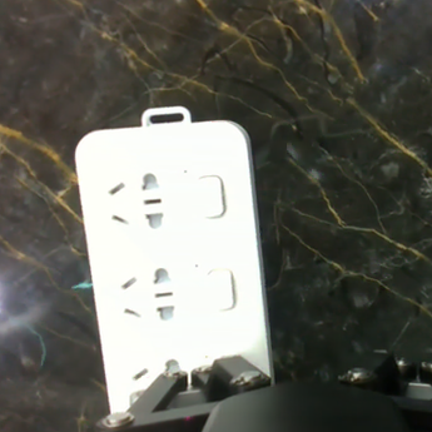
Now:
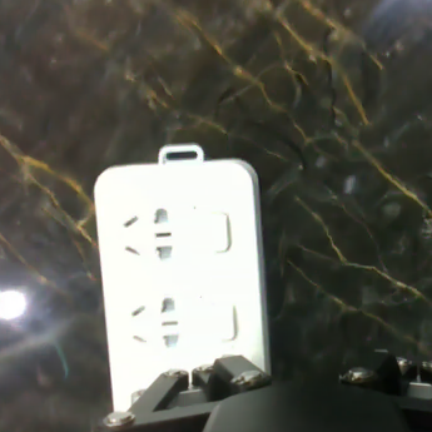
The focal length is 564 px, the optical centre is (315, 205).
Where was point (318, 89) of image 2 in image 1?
[310, 43]
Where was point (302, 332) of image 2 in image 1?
[301, 300]
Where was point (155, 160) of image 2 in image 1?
[139, 124]
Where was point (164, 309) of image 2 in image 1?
[157, 280]
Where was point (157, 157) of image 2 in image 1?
[140, 120]
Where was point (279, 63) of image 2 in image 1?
[268, 16]
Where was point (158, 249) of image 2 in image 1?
[148, 217]
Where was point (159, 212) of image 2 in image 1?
[147, 177]
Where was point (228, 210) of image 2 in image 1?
[221, 174]
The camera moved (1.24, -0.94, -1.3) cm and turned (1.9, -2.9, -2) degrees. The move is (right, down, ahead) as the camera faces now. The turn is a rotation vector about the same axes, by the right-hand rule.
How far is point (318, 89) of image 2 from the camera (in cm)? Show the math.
Match in image 1: (310, 43)
Lens distortion: small
Corrected for the turn = (310, 43) rotated by (-1.9, 2.9, 2) degrees = (344, 63)
Disparity in x = 344 − 318 = 26 px
Pixels from centre = 344 − 315 = 29 px
Depth = (focal length × move right − pixels from centre × move ahead) / disparity = (564 × 1.24 − 29 × (-1.3)) / 26 = (699.36 − (-37.7)) / 26 = 737.06 / 26 = 28.3 cm
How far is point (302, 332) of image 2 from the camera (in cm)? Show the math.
Match in image 1: (301, 300)
Lens distortion: small
Corrected for the turn = (301, 300) rotated by (-1.9, 2.9, 2) degrees = (326, 319)
Disparity in x = 326 − 302 = 24 px
Pixels from centre = 326 − 315 = 11 px
Depth = (focal length × move right − pixels from centre × move ahead) / disparity = (564 × 1.24 − 11 × (-1.3)) / 24 = (699.36 − (-14.3)) / 24 = 713.66 / 24 = 29.7 cm
